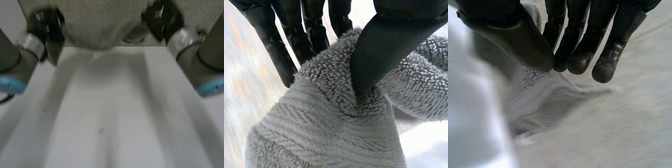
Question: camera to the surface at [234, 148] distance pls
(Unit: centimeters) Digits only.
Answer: 48.5

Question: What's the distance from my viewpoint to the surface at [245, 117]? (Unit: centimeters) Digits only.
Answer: 50.4

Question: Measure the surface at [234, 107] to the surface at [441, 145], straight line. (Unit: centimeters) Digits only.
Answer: 70.3

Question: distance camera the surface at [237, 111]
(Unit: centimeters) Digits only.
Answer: 50.0

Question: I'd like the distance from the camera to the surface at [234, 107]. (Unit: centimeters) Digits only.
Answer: 50.0

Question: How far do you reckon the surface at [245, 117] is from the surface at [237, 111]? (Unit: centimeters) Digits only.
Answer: 3.3

